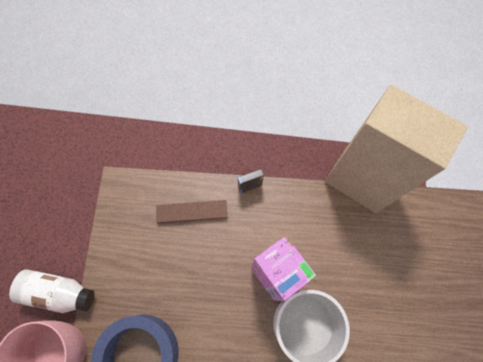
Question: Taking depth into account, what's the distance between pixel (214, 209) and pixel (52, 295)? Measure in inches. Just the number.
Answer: 9.9

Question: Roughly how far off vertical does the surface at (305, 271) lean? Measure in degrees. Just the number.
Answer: 90

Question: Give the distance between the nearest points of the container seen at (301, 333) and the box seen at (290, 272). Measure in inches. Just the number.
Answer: 0.2

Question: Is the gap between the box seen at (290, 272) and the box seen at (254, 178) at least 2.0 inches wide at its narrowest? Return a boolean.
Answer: True

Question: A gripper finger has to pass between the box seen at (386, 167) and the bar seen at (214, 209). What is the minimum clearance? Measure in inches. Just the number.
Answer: 6.3

